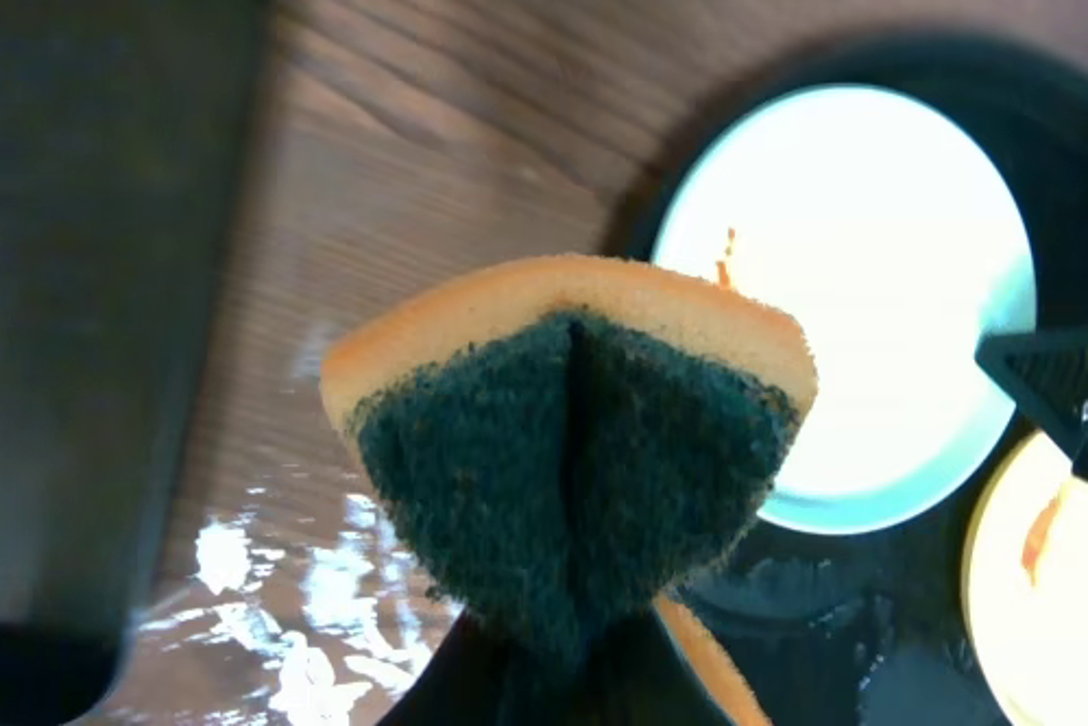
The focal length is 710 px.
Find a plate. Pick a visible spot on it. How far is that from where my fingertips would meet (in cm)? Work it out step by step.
Where the fingertips would meet: pixel (555, 584), depth ≈ 9.5 cm
Plate: pixel (849, 192), depth ≈ 31.2 cm
Ahead = object depth − fingertip depth = 31.2 − 9.5 = 21.7 cm
Right of the fingertips ≈ 12.7 cm
Down from the fingertips ≈ -9.6 cm
Distance = √(ahead² + right² + down²) = √(21.7² + 12.7² + (-9.6)²) = 26.9 cm
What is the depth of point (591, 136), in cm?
29.3
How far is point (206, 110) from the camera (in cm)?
25.8
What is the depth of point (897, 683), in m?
0.33
